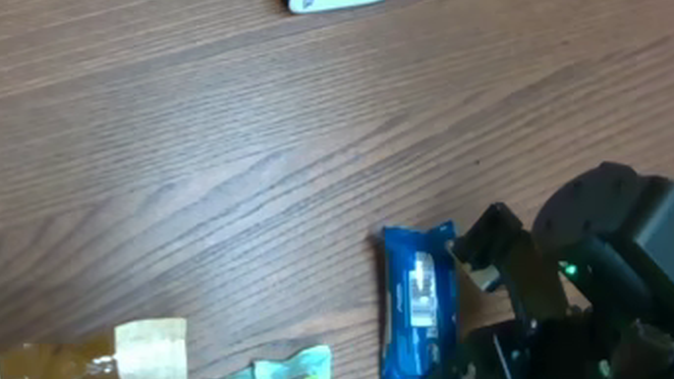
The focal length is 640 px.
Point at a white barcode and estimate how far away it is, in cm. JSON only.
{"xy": [423, 297], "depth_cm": 44.2}
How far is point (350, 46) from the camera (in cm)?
50.2
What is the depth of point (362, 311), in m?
0.458
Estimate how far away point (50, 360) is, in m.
0.379
